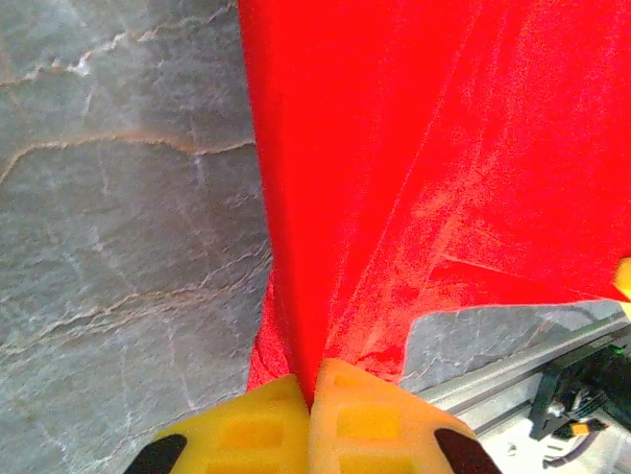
What's the as-the-crow-flies distance from the point at column 353, row 306 to the point at column 368, row 325 in inches?

0.6 inches

What's the as-the-crow-flies distance from the point at column 525, row 283 to the point at column 338, row 44 in inches?

5.9 inches

What's the as-the-crow-flies distance from the point at column 271, row 355 to the point at column 306, row 422 in inches?

2.4 inches

Please report the distance between the lens and the point at column 271, row 355. (in inches)

5.0 inches

Of the point at column 338, row 44 and the point at column 368, row 325, is the latter farther from the camera? Answer yes or no.

yes

For the point at column 525, row 283 and the point at column 306, row 422, which is farther from the camera?

the point at column 525, row 283

